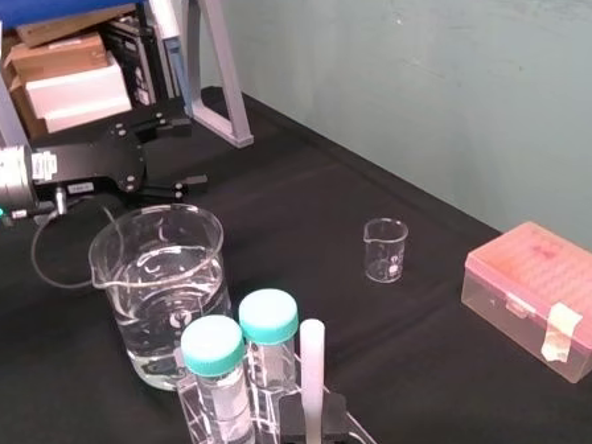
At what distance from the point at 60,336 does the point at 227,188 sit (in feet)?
0.894

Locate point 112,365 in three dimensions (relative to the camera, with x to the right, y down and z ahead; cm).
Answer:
(-15.3, 12.0, 42.8)

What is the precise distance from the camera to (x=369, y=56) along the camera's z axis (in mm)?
1018

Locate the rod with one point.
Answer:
(313, 393)

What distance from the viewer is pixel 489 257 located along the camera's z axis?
17.20 inches

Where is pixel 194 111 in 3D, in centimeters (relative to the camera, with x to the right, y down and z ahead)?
(-16.0, -17.4, 81.8)

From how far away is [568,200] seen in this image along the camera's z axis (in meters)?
0.790

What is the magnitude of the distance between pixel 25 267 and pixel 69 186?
14.8cm

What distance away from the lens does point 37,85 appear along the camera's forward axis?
5.482 ft

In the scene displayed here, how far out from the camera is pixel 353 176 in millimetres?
659

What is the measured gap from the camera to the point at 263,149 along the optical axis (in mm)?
728

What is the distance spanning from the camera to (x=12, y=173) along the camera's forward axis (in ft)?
1.412

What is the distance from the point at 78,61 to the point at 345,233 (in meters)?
1.515

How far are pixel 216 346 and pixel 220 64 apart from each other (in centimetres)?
49.4

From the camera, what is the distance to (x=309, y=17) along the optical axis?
112.4cm

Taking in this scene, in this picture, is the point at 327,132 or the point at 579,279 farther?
the point at 327,132

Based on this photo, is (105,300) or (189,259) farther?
(105,300)

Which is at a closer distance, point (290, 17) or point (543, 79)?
point (543, 79)
